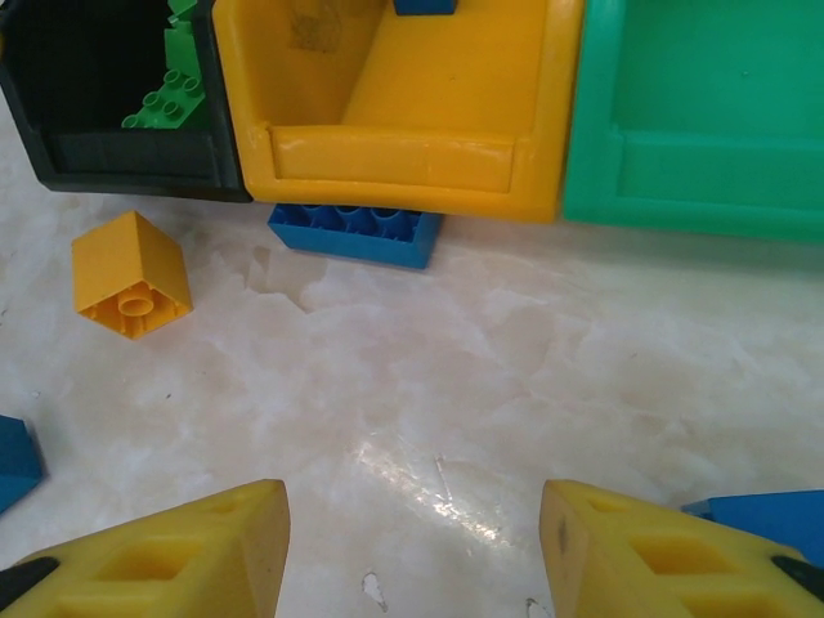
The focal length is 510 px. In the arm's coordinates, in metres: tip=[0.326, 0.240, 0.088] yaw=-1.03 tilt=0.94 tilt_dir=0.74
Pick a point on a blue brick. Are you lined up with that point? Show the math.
Blue brick: at (782, 518)
Where the gripper would land if it went straight down: (477, 531)
Error right in the picture ≈ 0.075 m
Error up in the picture ≈ -0.001 m
Picture right, in the arm's axes = (cos(yaw), sin(yaw)) = (cos(-1.03), sin(-1.03)) = (0.515, -0.857)
Picture up, in the arm's axes = (-sin(yaw), cos(yaw)) = (0.857, 0.515)
Move = error right · picture right + error up · picture up = 0.075 · (0.515, -0.857) + (-0.001) · (0.857, 0.515) = (0.038, -0.065) m
Goal = tip + move = (0.326, 0.240) + (0.038, -0.065) = (0.364, 0.175) m
Distance to move = √(0.038² + (-0.065)²) = 0.075 m
Lined up (within 0.02 m)? 0.075 ≥ 0.02, so no
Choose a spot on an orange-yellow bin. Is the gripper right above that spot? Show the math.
Orange-yellow bin: at (365, 106)
Where the gripper would land if it went straight down: (477, 531)
Error right in the picture ≈ -0.041 m
Error up in the picture ≈ 0.189 m
Picture right, in the arm's axes = (cos(yaw), sin(yaw)) = (cos(-1.03), sin(-1.03)) = (0.515, -0.857)
Picture up, in the arm's axes = (-sin(yaw), cos(yaw)) = (0.857, 0.515)
Move = error right · picture right + error up · picture up = -0.041 · (0.515, -0.857) + 0.189 · (0.857, 0.515) = (0.141, 0.132) m
Goal = tip + move = (0.326, 0.240) + (0.141, 0.132) = (0.467, 0.372) m
Distance to move = √(0.141² + 0.132²) = 0.193 m
Lined up (within 0.02 m)? 0.193 ≥ 0.02, so no
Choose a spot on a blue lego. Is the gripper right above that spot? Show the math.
Blue lego: at (374, 234)
Where the gripper would land if it went straight down: (477, 531)
Error right in the picture ≈ -0.032 m
Error up in the picture ≈ 0.108 m
Picture right, in the arm's axes = (cos(yaw), sin(yaw)) = (cos(-1.03), sin(-1.03)) = (0.515, -0.857)
Picture up, in the arm's axes = (-sin(yaw), cos(yaw)) = (0.857, 0.515)
Move = error right · picture right + error up · picture up = -0.032 · (0.515, -0.857) + 0.108 · (0.857, 0.515) = (0.076, 0.083) m
Goal = tip + move = (0.326, 0.240) + (0.076, 0.083) = (0.402, 0.323) m
Distance to move = √(0.076² + 0.083²) = 0.113 m
Lined up (within 0.02 m)? 0.113 ≥ 0.02, so no
